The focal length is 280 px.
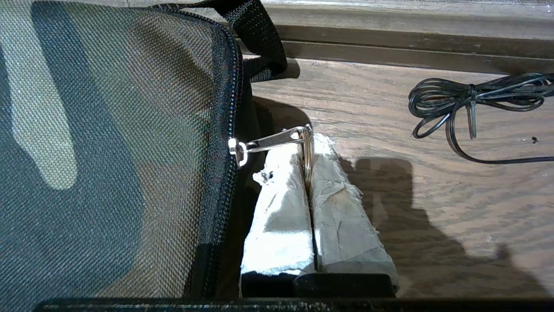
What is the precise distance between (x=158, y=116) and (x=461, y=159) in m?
0.263

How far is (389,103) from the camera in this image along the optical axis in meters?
0.270

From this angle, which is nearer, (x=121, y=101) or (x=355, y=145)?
(x=121, y=101)

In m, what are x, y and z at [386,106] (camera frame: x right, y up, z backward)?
(0.104, 0.049, -0.271)

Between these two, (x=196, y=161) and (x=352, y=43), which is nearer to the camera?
(x=196, y=161)

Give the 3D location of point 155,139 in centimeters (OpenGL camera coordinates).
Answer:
(-4.8, 0.7, -10.8)

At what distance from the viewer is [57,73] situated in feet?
0.377

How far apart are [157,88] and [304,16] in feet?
0.510

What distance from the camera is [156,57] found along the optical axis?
112 millimetres

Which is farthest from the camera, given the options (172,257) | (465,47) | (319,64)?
(319,64)

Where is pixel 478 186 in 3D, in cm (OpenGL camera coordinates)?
(18.2, -2.7, -25.4)

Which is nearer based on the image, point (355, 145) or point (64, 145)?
point (64, 145)

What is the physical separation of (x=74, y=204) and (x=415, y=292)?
10.64 inches

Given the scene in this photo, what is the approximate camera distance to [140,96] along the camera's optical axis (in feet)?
0.361

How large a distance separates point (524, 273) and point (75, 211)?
33.3 centimetres

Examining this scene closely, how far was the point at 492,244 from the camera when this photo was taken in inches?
9.75

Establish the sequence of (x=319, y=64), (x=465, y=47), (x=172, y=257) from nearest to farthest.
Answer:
(x=172, y=257) < (x=465, y=47) < (x=319, y=64)

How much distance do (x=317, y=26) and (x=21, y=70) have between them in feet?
0.630

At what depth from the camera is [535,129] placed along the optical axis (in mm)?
250

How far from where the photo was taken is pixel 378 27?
0.717 ft

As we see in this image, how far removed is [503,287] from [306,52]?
27.6 centimetres

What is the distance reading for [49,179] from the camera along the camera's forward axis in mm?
111

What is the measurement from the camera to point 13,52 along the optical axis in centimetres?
11.8
